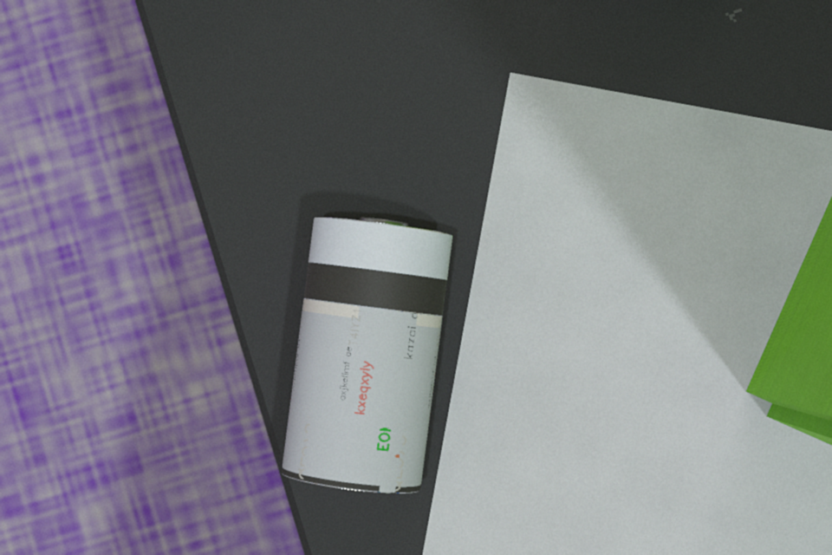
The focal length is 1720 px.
- the battery at pixel [367, 355] depth (from camera): 390 millimetres.
- distance the battery at pixel [367, 355] to pixel [116, 536]: 768 millimetres.
- pixel [474, 266] distance to camera: 423 millimetres.
- estimated depth of pixel [116, 536]: 1120 millimetres.
- pixel [276, 515] or pixel [605, 126] farther away: Pixel [276, 515].
- dist pixel [764, 353] to pixel [276, 515]: 735 millimetres.
- pixel [605, 126] → pixel [474, 266] length: 47 millimetres.
